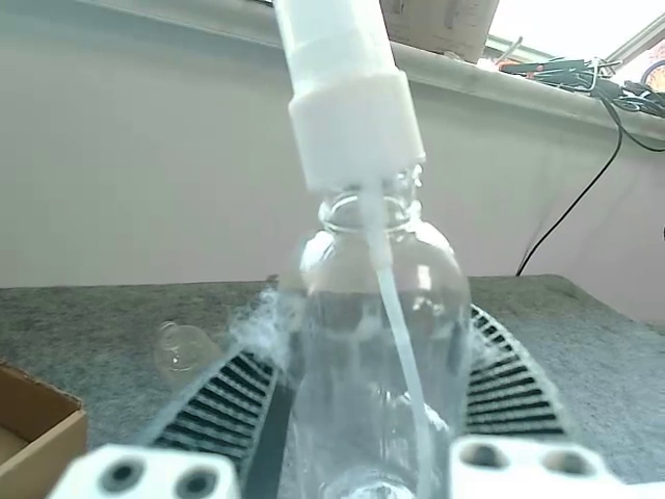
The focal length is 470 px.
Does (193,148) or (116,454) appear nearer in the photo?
(116,454)

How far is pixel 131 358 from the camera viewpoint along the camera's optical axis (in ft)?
1.061

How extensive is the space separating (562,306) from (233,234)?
1.299ft

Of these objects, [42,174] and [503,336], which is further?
[42,174]

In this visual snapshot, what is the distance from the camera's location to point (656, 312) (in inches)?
39.51

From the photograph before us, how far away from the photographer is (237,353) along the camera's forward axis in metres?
0.110

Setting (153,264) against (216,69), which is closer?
(216,69)

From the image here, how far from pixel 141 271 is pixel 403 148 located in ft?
1.359

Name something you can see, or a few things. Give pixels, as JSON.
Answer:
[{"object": "clear bottle", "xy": [369, 344]}]

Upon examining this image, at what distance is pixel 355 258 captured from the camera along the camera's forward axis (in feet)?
0.335

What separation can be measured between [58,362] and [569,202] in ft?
2.267

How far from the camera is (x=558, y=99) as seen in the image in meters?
0.605

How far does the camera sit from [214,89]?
414 mm

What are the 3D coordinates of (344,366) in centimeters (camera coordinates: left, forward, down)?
(-0.3, 10.6, 2.7)

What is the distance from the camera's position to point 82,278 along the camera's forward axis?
432 mm

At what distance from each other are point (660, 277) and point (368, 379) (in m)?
1.063

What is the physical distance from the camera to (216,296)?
16.26 inches

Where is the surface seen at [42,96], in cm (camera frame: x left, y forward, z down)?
(22.1, 35.9, -11.6)
